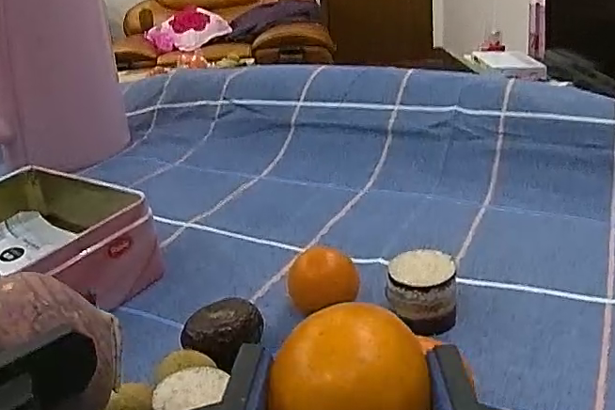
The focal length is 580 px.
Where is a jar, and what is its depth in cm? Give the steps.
Location: (422, 290)
Opposite edges: (384, 292), (457, 292)
Apparent size = 457 - 384 = 73 px
Actual size ≈ 3.5 cm
Depth = focal length * actual size / apparent size = 580 * 3.5 / 73 = 27.8 cm
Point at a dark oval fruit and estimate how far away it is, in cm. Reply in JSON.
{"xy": [225, 327], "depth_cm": 24.7}
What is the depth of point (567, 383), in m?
0.229
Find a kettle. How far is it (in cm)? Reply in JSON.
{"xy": [37, 55], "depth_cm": 46.6}
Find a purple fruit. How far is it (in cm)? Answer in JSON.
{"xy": [19, 307], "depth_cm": 13.3}
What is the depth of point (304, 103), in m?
0.504
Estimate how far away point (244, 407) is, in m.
0.097
